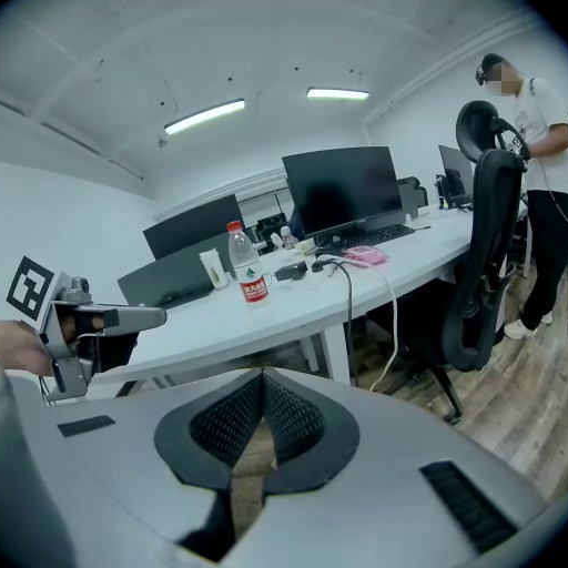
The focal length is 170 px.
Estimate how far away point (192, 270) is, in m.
0.840
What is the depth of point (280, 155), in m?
2.882
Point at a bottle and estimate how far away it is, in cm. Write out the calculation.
Location: (242, 253)
Edges: (232, 222), (260, 305)
Apparent span = sqrt((260 - 232)**2 + (305 - 222)**2) = 88 px
Real span ~ 20.5 cm
Depth = focal length * real span / apparent span = 170 * 20.5 / 88 = 39.6 cm
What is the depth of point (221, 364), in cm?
142.9
